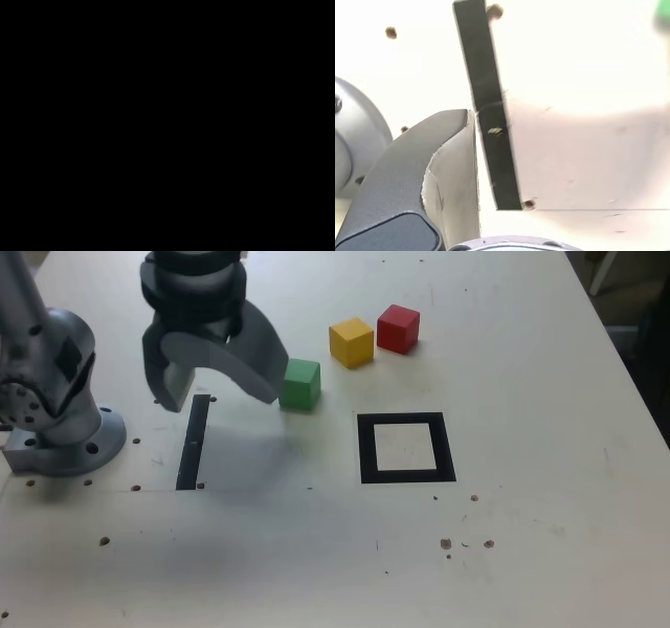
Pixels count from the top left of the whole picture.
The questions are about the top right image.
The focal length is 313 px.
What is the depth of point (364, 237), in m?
0.070
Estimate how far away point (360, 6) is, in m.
0.183
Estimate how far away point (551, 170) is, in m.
0.212
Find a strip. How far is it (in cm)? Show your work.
Location: (487, 101)
Edges: (475, 107), (503, 102)
Size in the image = √((503 - 475)² + (107 - 102)²) = 28 px
Physical size ≈ 1.8 cm
Distance = focal length · physical size / size in the image = 313 · 1.8 / 28 = 20.1 cm
